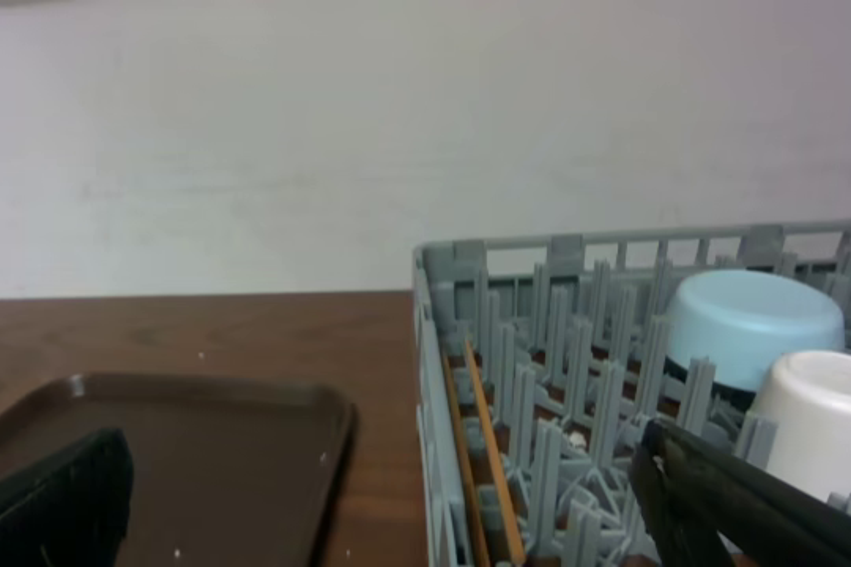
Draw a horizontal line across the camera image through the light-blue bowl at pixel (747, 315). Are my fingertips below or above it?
below
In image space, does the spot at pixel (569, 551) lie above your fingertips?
no
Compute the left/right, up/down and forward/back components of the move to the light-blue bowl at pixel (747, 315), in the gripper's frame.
right 24.8 cm, down 9.0 cm, forward 22.8 cm
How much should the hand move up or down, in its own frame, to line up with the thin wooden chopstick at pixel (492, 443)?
down 17.5 cm
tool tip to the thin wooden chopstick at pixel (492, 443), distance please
27.8 cm
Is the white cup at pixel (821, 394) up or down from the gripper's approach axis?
down
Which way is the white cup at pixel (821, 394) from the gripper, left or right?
right
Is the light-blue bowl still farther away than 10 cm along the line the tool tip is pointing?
yes
